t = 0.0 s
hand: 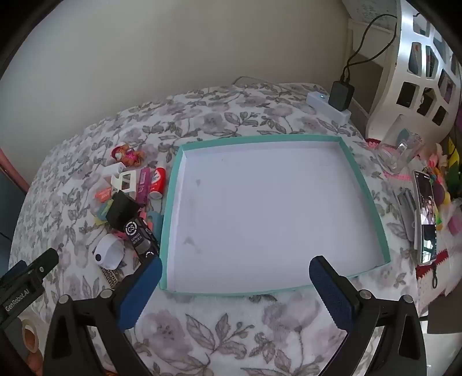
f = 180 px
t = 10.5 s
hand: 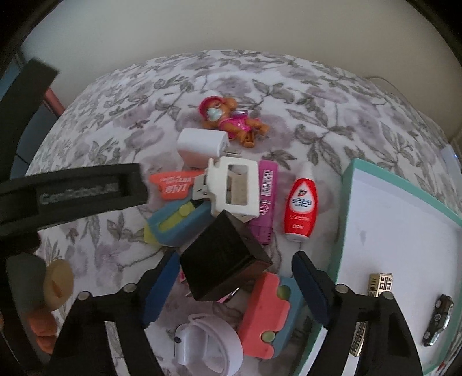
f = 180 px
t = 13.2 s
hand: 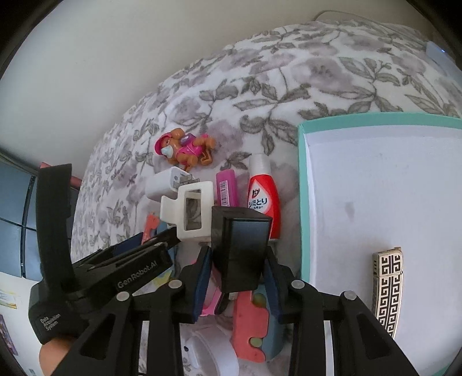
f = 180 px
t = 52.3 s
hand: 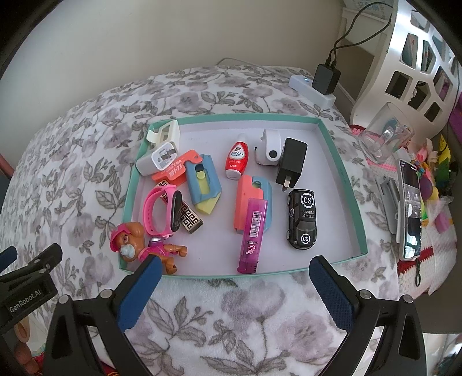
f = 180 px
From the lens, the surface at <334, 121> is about 30 centimetres away.
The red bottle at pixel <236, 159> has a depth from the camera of 23 centimetres.
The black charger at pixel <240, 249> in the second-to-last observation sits 10 centimetres from the camera.
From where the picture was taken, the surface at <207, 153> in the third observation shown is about 20 centimetres away.
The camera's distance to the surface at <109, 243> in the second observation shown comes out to 16 centimetres.
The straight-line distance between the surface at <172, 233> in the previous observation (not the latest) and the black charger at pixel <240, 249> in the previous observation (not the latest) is 8 centimetres.
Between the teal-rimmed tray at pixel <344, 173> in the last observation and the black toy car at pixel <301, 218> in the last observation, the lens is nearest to the black toy car.
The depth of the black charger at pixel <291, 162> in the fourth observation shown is 20 centimetres.
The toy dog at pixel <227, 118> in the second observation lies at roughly 18 centimetres from the camera.
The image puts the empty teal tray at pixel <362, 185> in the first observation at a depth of 22 centimetres.
